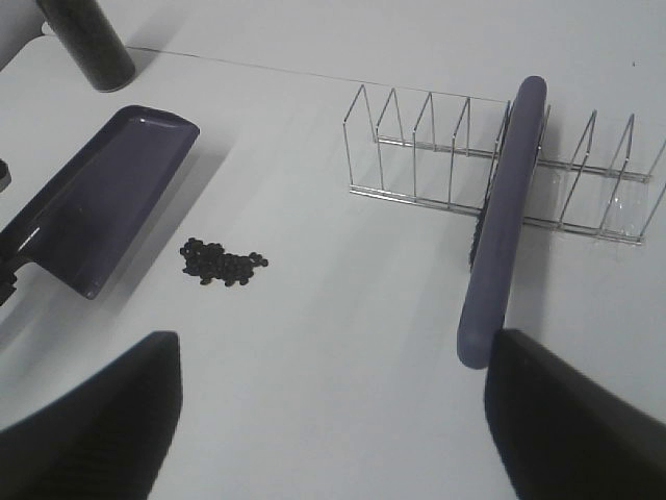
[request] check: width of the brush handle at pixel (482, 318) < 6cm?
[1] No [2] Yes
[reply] 2
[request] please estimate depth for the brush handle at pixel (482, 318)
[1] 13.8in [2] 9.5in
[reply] 1
